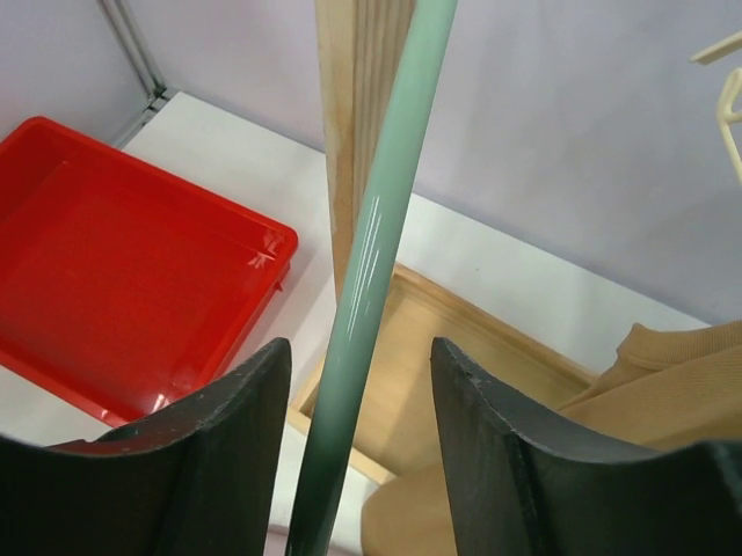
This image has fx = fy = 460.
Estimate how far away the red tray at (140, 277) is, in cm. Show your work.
Physical size ≈ 29.8 cm
Edges: (59, 395), (160, 170)
Apparent size = √((160 - 59)² + (395 - 170)²) = 247 px
Distance from the camera = focal length × physical size / apparent size = 460 × 29.8 / 247 = 55.5 cm
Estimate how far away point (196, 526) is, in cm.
6.6
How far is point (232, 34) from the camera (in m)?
0.62
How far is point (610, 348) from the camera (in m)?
0.60
